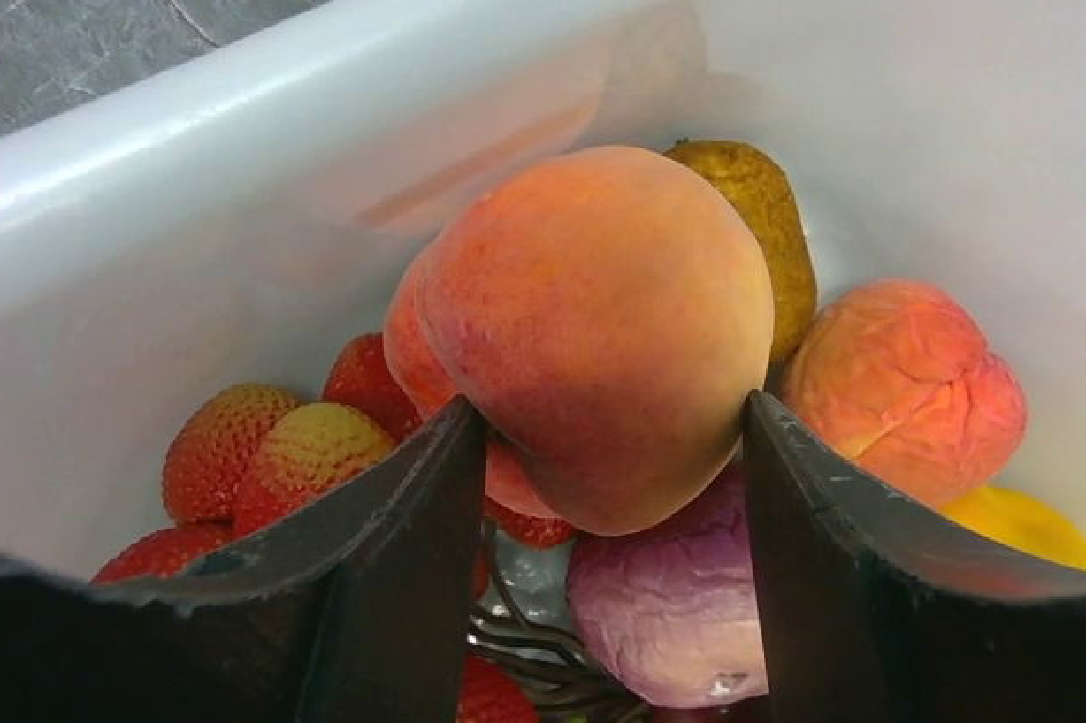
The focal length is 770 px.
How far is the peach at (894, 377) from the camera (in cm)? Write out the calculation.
True size ≈ 5.8 cm
Edge pixels: (826, 309), (991, 474)
Size in the image = sqrt((991 - 826)^2 + (474 - 309)^2) = 233 px
Depth = focal length * true size / size in the image = 770 * 5.8 / 233 = 19.2 cm
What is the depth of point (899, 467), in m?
0.191
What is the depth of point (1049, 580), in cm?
6.4
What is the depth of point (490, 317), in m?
0.122
